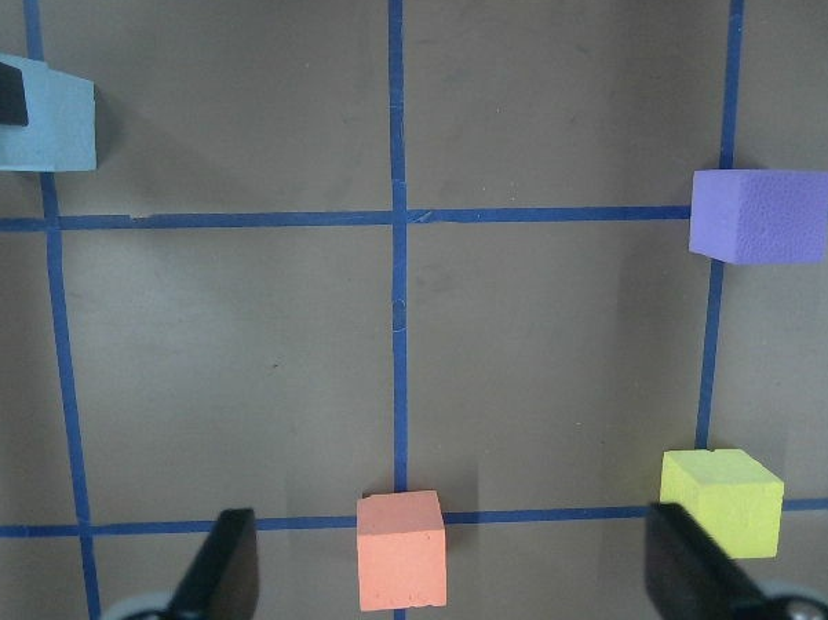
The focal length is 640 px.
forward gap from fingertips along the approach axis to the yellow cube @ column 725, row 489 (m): 0.275
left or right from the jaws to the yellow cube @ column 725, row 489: right
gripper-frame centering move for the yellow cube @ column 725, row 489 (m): right 0.214, down 0.108
